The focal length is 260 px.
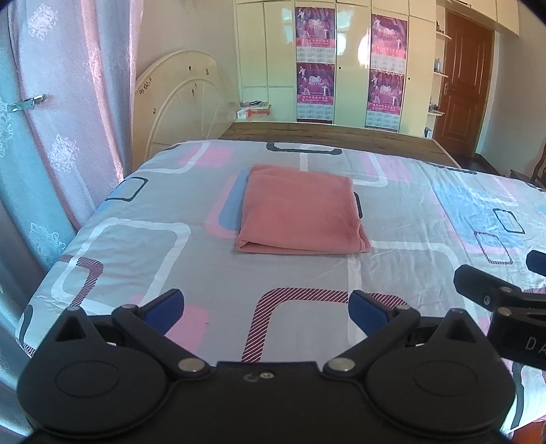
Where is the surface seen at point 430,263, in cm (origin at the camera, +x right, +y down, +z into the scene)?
(33.5, 6.2, 44.6)

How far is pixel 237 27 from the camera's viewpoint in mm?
1974

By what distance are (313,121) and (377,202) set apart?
2.29 m

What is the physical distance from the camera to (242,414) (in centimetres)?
4.4

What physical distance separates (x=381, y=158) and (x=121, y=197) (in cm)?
84.0

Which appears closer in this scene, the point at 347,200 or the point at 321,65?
the point at 347,200

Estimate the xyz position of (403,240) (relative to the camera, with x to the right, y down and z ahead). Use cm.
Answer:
(29.6, 1.7, 50.3)

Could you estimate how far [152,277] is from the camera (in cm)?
44.8

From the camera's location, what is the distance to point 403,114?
232.2 centimetres

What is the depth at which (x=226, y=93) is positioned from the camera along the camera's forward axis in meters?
2.00

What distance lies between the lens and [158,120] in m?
1.11

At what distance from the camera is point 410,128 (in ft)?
7.89

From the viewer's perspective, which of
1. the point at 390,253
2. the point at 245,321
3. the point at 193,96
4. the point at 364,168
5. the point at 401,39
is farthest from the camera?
the point at 401,39

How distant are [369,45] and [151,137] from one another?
7.545ft

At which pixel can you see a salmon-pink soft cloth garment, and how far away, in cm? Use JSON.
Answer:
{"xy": [300, 211], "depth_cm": 52.8}

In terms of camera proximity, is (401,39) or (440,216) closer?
(440,216)

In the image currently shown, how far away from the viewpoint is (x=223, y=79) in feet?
6.14

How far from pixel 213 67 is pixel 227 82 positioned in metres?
0.39
